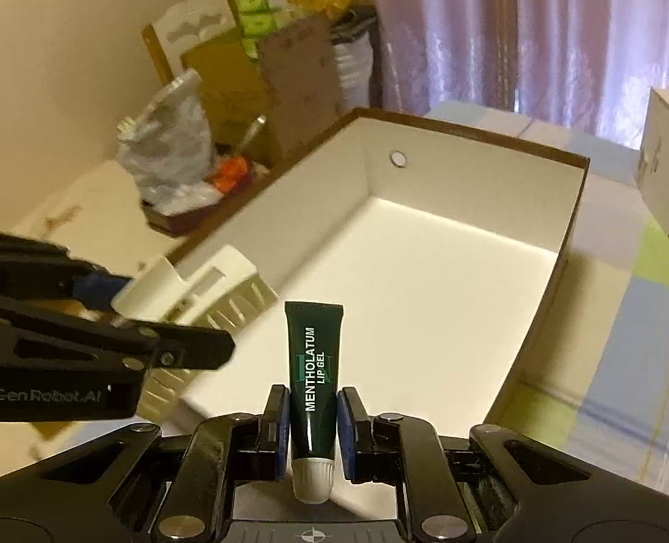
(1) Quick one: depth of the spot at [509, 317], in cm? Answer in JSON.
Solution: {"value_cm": 36.3}
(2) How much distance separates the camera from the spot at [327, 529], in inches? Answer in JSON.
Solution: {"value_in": 2.2}
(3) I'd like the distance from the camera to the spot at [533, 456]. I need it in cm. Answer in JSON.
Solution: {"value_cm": 7.5}
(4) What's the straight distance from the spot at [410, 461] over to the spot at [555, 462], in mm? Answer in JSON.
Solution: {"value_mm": 29}
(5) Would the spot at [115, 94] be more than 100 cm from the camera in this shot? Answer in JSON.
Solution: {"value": true}
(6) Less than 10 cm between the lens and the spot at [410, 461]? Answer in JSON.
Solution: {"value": true}
